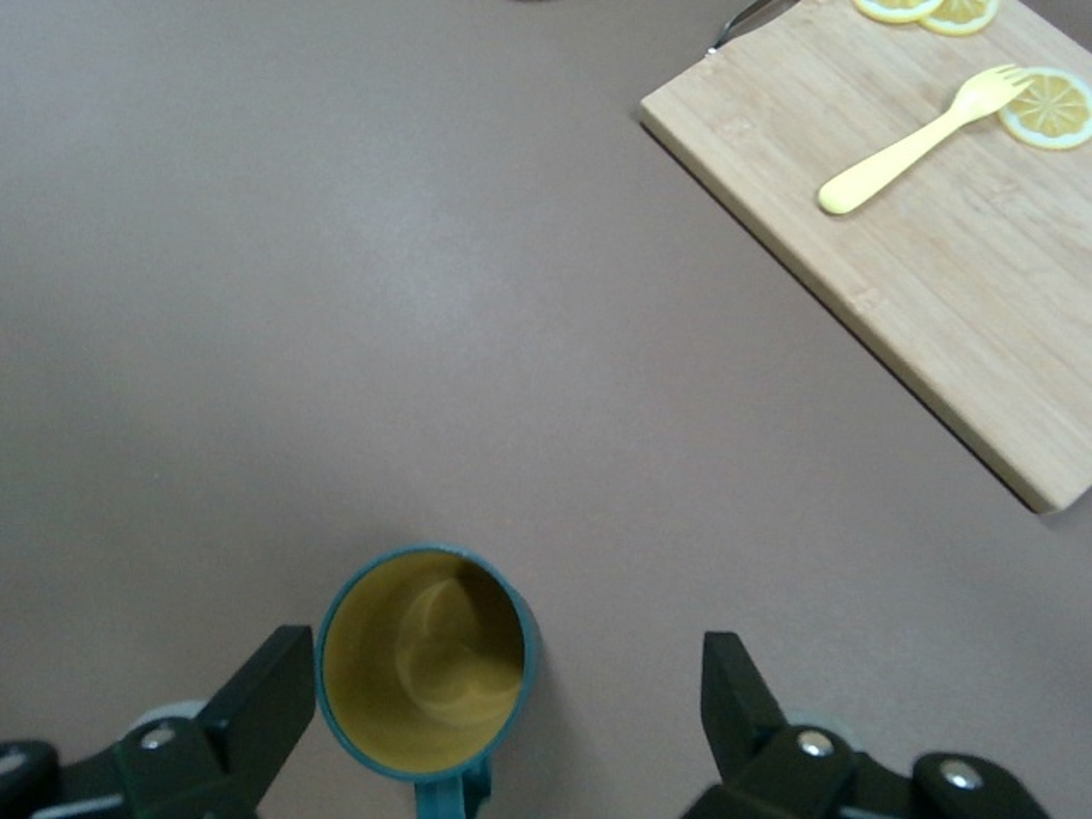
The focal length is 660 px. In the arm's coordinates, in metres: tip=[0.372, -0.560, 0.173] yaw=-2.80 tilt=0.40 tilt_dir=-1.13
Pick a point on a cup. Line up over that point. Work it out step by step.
Cup: at (425, 661)
Spot straight below the gripper: (548, 648)
Offset right in the image: about -0.062 m
Offset up in the image: about -0.005 m
Image right, in the arm's axes = (cos(yaw), sin(yaw)) = (cos(-2.80), sin(-2.80)) = (-0.942, -0.335)
Image up, in the arm's axes = (-sin(yaw), cos(yaw)) = (0.335, -0.942)
Move = offset right * image right + offset up * image up = -0.062 * (-0.942, -0.335) + (-0.005) * (0.335, -0.942) = (0.057, 0.025) m
New position = tip + move = (0.372, -0.560) + (0.057, 0.025) = (0.429, -0.535) m
Distance to move = sqrt(0.057^2 + 0.025^2) = 0.062 m
Lined up to begin with (within 0.02 m)? 0.062 >= 0.02, so no
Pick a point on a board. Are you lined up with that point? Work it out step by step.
Board: at (958, 289)
Spot straight below the gripper: (548, 648)
Offset right in the image: about 0.230 m
Offset up in the image: about 0.186 m
Image right, in the arm's axes = (cos(yaw), sin(yaw)) = (cos(-2.80), sin(-2.80)) = (-0.942, -0.335)
Image up, in the arm's axes = (-sin(yaw), cos(yaw)) = (0.335, -0.942)
Move = offset right * image right + offset up * image up = 0.230 * (-0.942, -0.335) + 0.186 * (0.335, -0.942) = (-0.154, -0.252) m
New position = tip + move = (0.372, -0.560) + (-0.154, -0.252) = (0.218, -0.812) m
Distance to move = sqrt((-0.154)^2 + (-0.252)^2) = 0.295 m
Lined up (within 0.02 m)? 0.295 >= 0.02, so no
